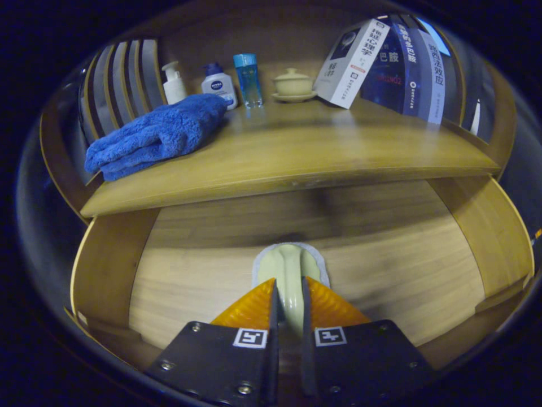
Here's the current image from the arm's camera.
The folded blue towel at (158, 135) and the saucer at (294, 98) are 23.9 cm apart.
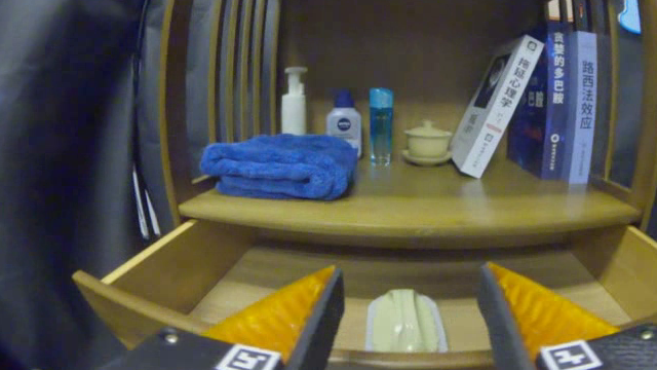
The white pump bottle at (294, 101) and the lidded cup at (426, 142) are 24.2 cm apart.
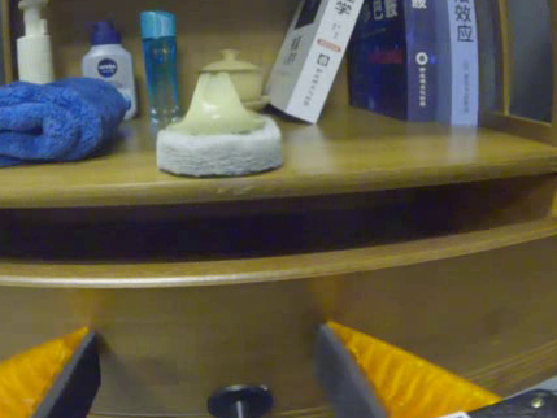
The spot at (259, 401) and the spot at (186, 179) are 13.3 cm apart.
